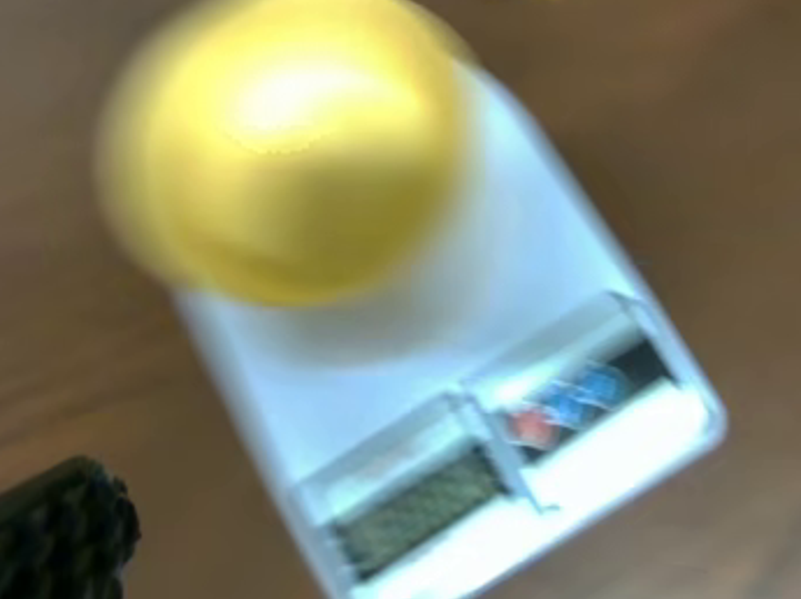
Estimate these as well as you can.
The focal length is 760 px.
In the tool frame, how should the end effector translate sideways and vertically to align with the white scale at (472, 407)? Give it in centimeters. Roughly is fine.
Left 1 centimeter; down 11 centimeters.
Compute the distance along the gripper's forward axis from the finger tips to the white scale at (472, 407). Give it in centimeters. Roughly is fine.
Roughly 15 centimeters.
